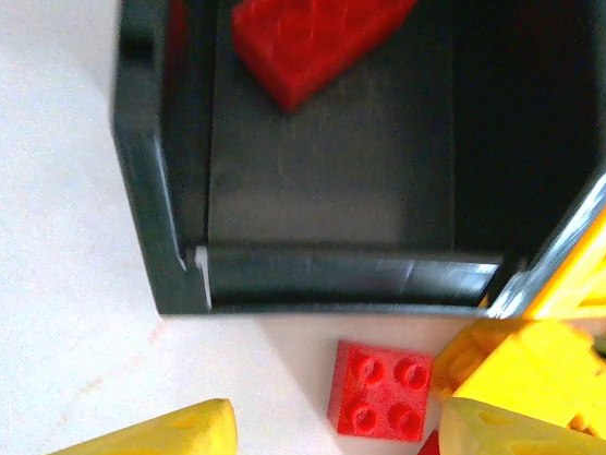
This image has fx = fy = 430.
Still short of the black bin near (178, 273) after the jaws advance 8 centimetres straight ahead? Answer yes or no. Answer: no
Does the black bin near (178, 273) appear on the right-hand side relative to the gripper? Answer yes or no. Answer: no
